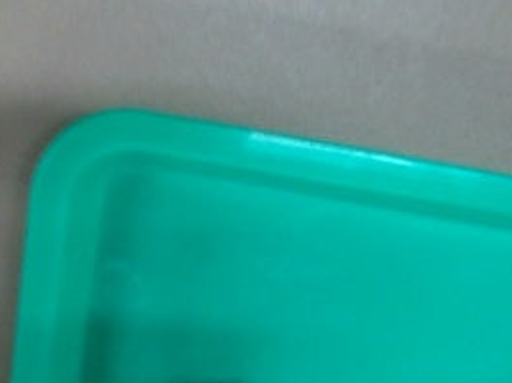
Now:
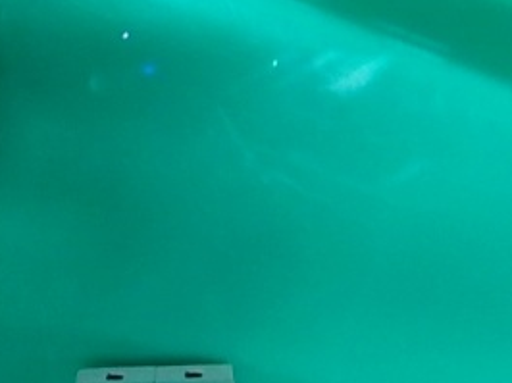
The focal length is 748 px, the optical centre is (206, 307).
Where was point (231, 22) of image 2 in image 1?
[242, 203]
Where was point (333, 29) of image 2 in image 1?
[293, 198]
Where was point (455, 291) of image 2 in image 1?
[382, 316]
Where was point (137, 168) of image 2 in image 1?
[206, 279]
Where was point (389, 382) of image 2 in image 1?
[357, 370]
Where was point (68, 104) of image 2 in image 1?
[168, 254]
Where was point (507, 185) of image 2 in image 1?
[398, 258]
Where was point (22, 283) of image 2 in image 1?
[154, 345]
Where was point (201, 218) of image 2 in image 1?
[241, 299]
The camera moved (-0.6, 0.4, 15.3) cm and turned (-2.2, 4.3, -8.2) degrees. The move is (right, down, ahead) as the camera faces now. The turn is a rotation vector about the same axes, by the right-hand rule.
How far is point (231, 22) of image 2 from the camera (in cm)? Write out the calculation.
Same point in image 1: (242, 203)
Lens distortion: small
Corrected for the turn = (242, 203) rotated by (2.2, -4.3, 8.2) degrees = (203, 176)
Disparity in y = 176 − 22 = 154 px
Pixels from centre = 176 − 307 = -131 px
Depth = (focal length × move down − pixels from centre × move ahead) / disparity = (748 × 0.4 − (-131) × 15.3) / 154 = (299.2 − (-2004.3)) / 154 = 2303.5 / 154 = 15.0 cm
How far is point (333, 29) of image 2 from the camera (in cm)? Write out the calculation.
Same point in image 1: (293, 198)
Lens distortion: small
Corrected for the turn = (293, 198) rotated by (2.2, -4.3, 8.2) degrees = (254, 179)
Disparity in y = 179 − 29 = 150 px
Pixels from centre = 179 − 307 = -128 px
Depth = (focal length × move down − pixels from centre × move ahead) / disparity = (748 × 0.4 − (-128) × 15.3) / 150 = (299.2 − (-1958.4)) / 150 = 2257.6 / 150 = 15.1 cm
